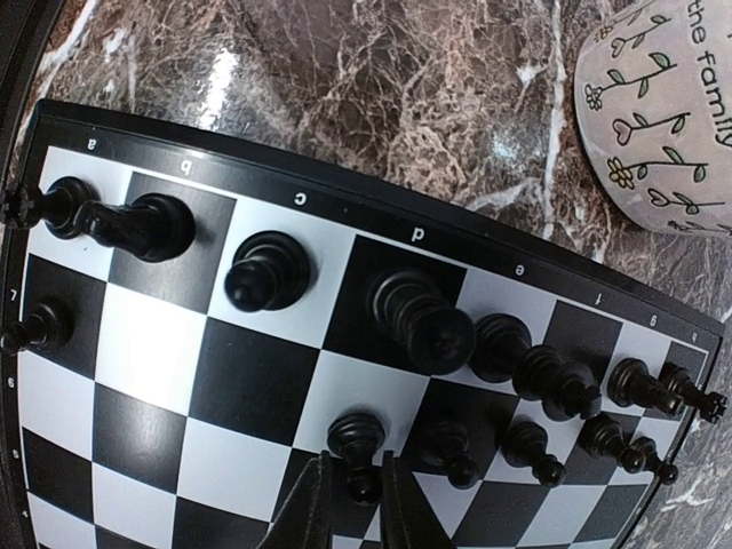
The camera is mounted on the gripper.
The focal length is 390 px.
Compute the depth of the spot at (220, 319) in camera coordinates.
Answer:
The depth is 98 mm.
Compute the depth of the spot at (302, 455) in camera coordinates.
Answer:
The depth is 105 mm.
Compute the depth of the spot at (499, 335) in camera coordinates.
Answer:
The depth is 96 mm.
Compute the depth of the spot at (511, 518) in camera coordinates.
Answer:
The depth is 116 mm.
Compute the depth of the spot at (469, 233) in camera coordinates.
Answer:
The depth is 102 mm.
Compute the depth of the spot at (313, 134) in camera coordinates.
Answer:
The depth is 111 mm.
